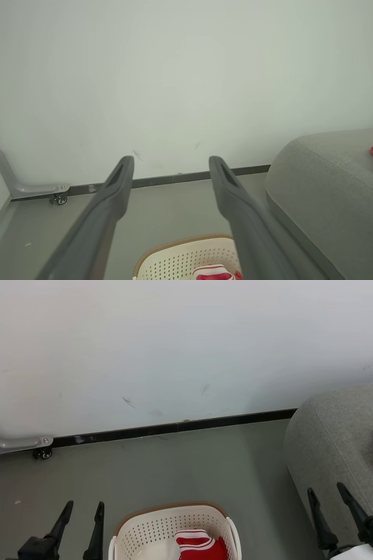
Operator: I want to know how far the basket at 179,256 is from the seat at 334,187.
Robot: 431 millimetres.
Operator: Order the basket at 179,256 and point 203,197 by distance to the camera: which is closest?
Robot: The basket at 179,256.
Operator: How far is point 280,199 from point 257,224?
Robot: 697 millimetres.
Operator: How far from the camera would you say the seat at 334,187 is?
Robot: 497 millimetres.
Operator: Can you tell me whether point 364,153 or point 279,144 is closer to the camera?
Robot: Point 364,153.
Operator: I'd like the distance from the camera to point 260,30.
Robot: 682 millimetres.
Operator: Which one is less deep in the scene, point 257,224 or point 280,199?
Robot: Point 257,224.
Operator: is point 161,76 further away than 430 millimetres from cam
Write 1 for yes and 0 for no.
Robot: 1
